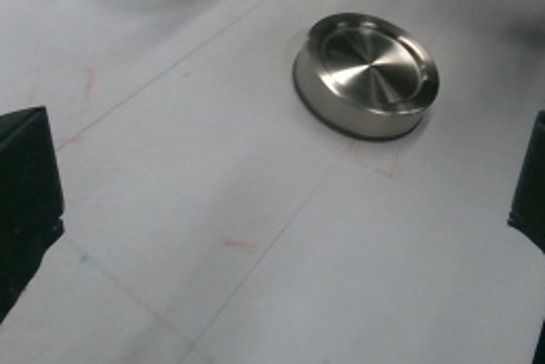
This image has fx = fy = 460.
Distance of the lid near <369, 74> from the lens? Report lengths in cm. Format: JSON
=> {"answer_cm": 22.6}
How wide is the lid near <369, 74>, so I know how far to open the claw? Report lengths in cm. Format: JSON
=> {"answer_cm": 6.8}
